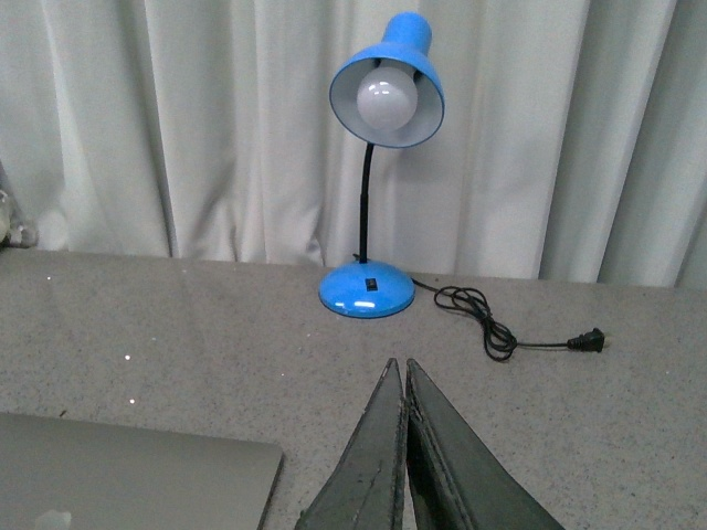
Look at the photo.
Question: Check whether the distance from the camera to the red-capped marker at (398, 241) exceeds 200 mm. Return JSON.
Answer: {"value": null}

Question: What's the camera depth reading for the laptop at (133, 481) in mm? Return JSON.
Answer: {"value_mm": 358}

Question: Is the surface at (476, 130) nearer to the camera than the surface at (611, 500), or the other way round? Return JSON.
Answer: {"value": "surface at (611, 500)"}

